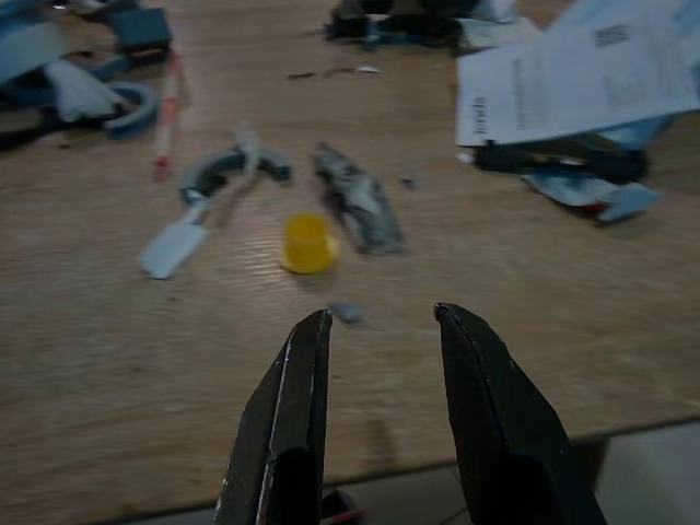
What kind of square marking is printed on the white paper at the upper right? A QR-style code
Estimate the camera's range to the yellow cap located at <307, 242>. 0.207 m
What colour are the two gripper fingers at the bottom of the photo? Black
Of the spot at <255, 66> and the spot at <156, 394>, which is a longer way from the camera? the spot at <255, 66>
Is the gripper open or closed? Open
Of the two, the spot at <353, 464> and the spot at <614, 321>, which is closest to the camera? the spot at <353, 464>
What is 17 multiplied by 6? 102
